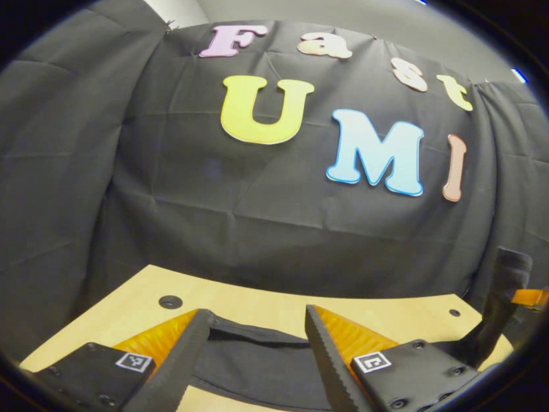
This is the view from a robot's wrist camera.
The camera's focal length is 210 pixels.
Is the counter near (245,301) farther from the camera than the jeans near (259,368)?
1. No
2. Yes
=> 2. Yes
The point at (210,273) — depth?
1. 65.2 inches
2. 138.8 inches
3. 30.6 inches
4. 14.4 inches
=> 3. 30.6 inches
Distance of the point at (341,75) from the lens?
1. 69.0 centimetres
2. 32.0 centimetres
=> 1. 69.0 centimetres
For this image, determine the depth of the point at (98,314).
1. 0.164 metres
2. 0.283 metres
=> 2. 0.283 metres
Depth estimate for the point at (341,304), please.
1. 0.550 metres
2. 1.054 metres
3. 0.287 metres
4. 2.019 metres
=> 1. 0.550 metres
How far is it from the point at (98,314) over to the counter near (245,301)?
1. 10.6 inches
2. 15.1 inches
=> 2. 15.1 inches
